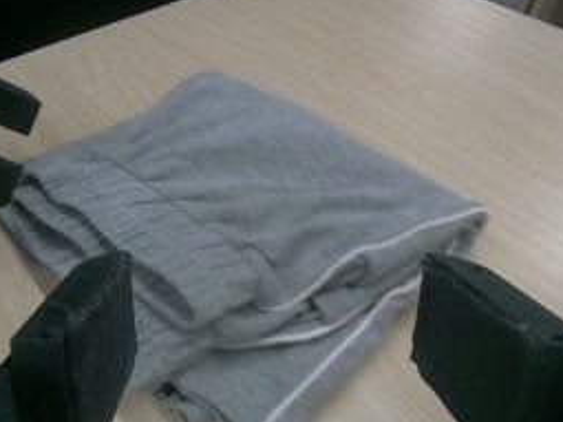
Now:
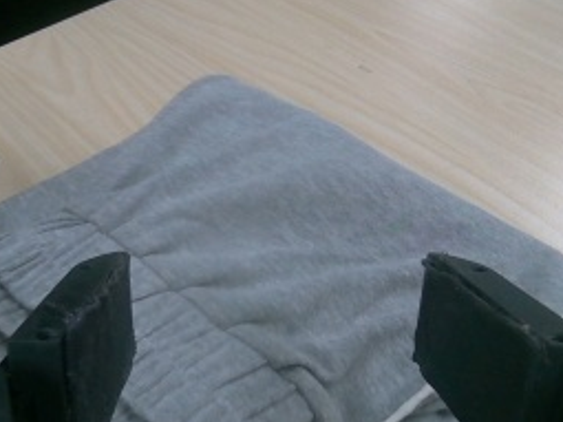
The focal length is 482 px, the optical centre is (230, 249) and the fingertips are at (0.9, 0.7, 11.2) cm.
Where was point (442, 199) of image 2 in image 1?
[368, 154]
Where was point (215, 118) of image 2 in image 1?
[206, 99]
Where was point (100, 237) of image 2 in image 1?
[115, 168]
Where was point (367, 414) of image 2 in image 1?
[298, 284]
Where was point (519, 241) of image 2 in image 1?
[421, 182]
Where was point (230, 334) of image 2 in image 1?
[205, 228]
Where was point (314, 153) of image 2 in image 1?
[277, 121]
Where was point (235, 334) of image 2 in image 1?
[208, 228]
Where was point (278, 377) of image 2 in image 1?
[235, 252]
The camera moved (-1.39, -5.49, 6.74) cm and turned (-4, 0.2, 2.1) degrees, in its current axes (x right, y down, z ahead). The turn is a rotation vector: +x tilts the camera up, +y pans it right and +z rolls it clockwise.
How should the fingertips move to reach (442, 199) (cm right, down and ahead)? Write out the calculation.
Match in image 1: (368, 154)
Lens distortion: small
Without the rotation = (368, 154) rotated by (4, -0.2, -2.1) degrees = (364, 114)
Disparity in y = 114 - 199 = -85 px
Pixels from centre = 114 - 249 = -135 px
Depth = (focal length × move down - pixels from centre × move ahead) / disparity = (482 × (-5.49) - (-135) × 6.74) / (-85) = (-2646.18 - (-909.9)) / (-85) = -1736.28 / (-85) = 20.4 cm
Right of the camera = (x - centre x) × depth / focal length = (442 - 230) × 20.4 / 482 = 9.0 cm
Down from the camera = (y - centre y) × depth / focal length = (199 - 249) × 20.4 / 482 = -2.1 cm
Offset = (right, down, depth) - fingertips = (9.0, -2.1, 20.4) - (0.9, 0.7, 11.2) = (8.1, -2.8, 9.2) cm
Between the fingers? no
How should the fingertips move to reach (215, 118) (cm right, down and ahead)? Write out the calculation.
Match in image 1: (206, 99)
Lens distortion: small
Without the rotation = (206, 99) rotated by (4, -0.2, -2.1) degrees = (197, 62)
Disparity in y = 62 - 118 = -56 px
Pixels from centre = 62 - 249 = -187 px
Depth = (focal length × move down - pixels from centre × move ahead) / disparity = (482 × (-5.49) - (-187) × 6.74) / (-56) = (-2646.18 - (-1260.38)) / (-56) = -1385.8 / (-56) = 24.7 cm
Right of the camera = (x - centre x) × depth / focal length = (215 - 230) × 24.7 / 482 = -0.8 cm
Down from the camera = (y - centre y) × depth / focal length = (118 - 249) × 24.7 / 482 = -6.7 cm
Offset = (right, down, depth) - fingertips = (-0.8, -6.7, 24.7) - (0.9, 0.7, 11.2) = (-1.7, -7.4, 13.5) cm
Between the fingers? no
